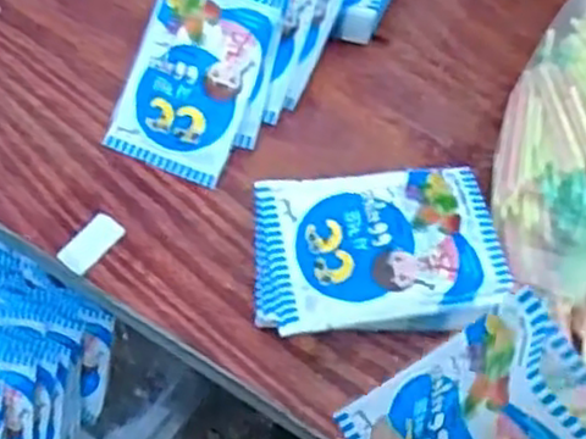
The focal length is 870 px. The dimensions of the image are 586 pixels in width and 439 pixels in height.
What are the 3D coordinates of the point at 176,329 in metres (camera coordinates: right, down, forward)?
(-0.055, 0.052, 0.410)

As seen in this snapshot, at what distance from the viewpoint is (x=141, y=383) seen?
61.7 cm

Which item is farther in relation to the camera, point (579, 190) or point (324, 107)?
point (324, 107)

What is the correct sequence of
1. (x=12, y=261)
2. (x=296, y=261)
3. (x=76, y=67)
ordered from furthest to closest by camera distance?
(x=12, y=261)
(x=76, y=67)
(x=296, y=261)

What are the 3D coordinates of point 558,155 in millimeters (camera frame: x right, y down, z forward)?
(124, -30, 409)

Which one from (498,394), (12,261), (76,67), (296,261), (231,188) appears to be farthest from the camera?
(12,261)

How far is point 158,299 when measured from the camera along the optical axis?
16.52 inches

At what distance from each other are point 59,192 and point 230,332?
4.67 inches

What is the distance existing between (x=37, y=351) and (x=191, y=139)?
19.7cm

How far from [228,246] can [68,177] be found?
94 mm

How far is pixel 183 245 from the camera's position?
43.2 cm

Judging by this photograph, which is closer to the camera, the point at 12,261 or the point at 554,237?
the point at 554,237

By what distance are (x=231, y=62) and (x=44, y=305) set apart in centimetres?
22.0

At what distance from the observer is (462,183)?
41.9 cm

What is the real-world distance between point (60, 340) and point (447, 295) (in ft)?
0.913

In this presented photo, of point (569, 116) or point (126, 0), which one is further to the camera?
point (126, 0)

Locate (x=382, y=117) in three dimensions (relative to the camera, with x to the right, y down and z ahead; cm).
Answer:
(4.8, -5.5, 46.9)

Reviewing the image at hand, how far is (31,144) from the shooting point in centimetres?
46.5

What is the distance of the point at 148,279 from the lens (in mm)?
424

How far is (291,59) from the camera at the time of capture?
1.511 feet

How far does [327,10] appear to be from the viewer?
46.6cm

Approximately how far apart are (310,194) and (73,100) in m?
0.155

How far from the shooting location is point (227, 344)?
406 millimetres
